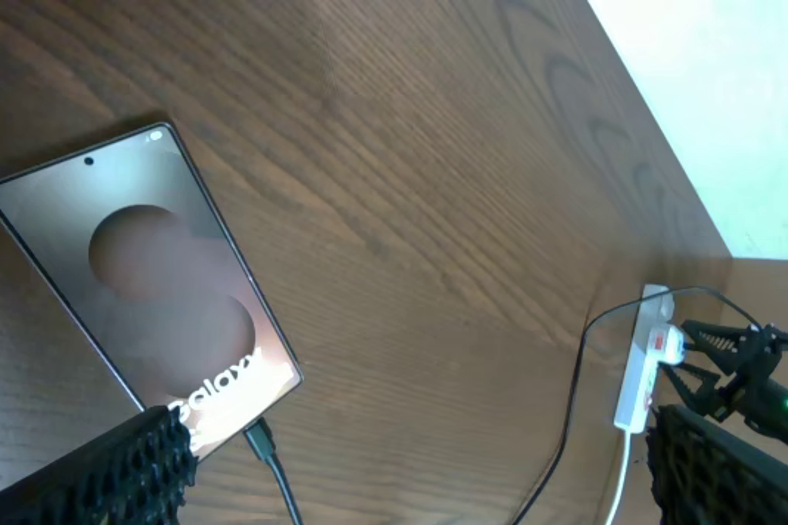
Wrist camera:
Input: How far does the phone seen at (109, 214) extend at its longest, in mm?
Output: 159mm
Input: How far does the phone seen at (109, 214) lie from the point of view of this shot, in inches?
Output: 8.3in
